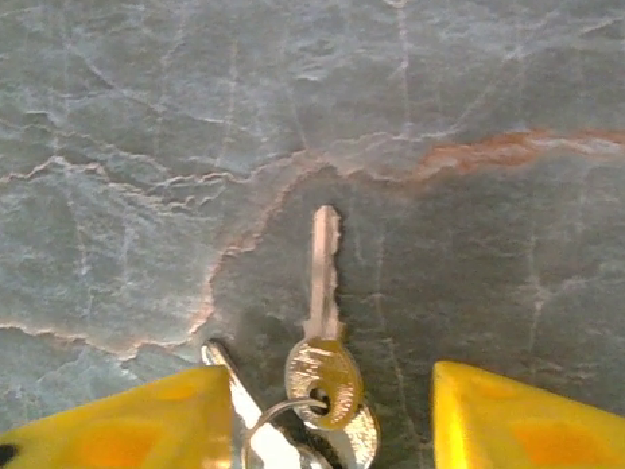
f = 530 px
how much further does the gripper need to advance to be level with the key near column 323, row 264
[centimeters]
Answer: 1.3 cm
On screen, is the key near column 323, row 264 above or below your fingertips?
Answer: above
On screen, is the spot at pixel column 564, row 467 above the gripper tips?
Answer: no
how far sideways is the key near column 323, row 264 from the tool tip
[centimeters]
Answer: 0.2 cm left
